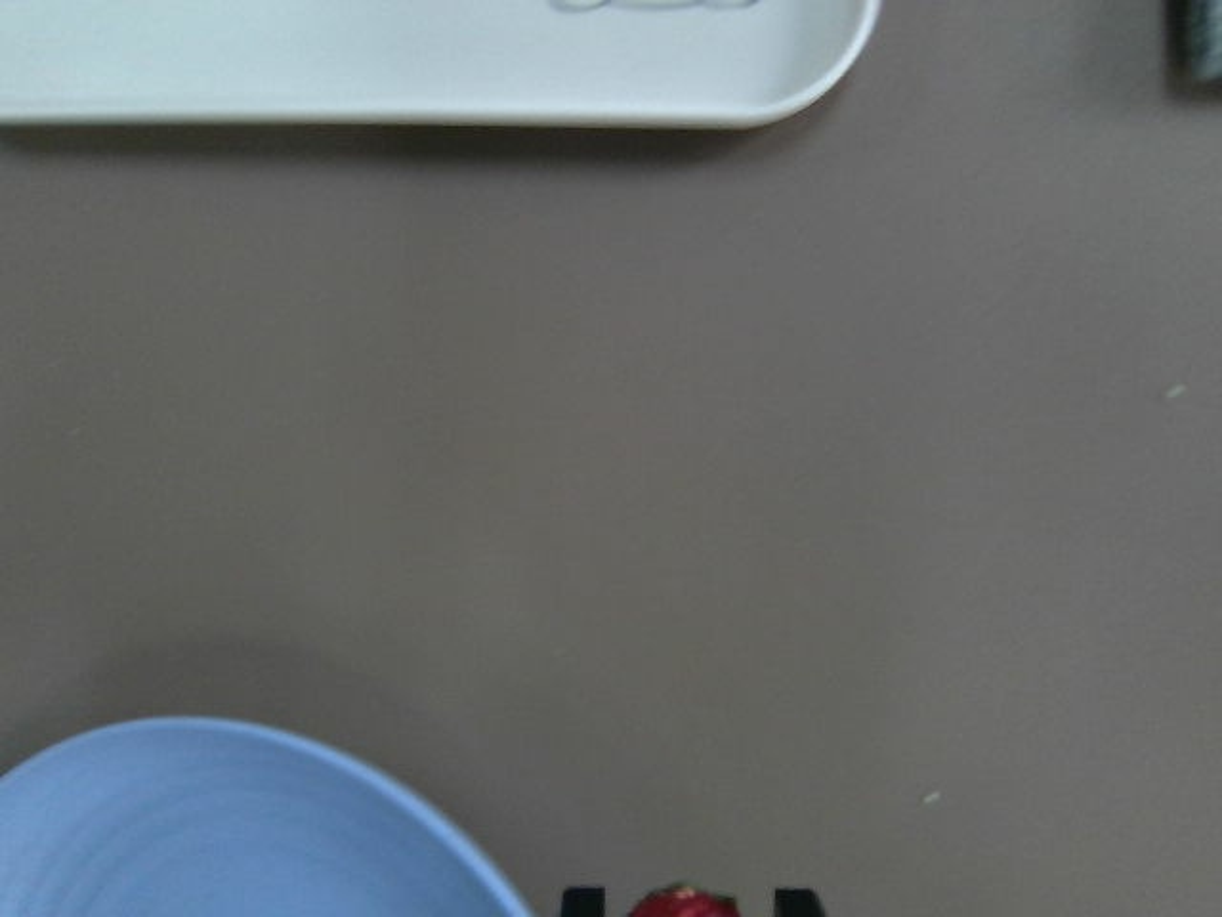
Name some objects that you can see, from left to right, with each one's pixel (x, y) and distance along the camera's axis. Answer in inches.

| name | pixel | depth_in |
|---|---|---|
| blue plate | [178, 816] | 10.4 |
| white rectangular tray | [424, 62] | 10.1 |

